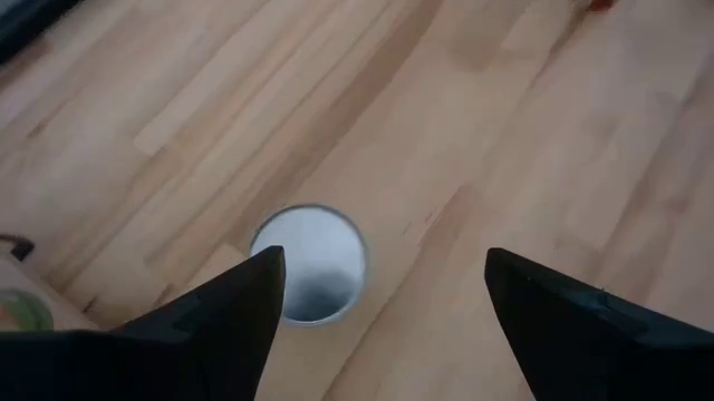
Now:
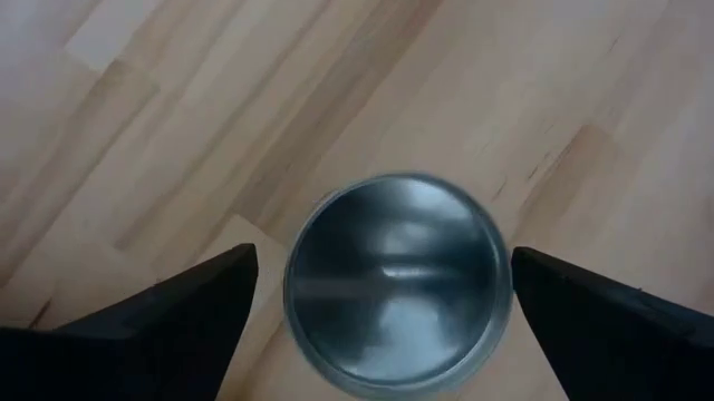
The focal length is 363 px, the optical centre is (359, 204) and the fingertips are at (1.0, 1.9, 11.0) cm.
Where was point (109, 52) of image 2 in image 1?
[158, 142]
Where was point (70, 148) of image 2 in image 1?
[123, 202]
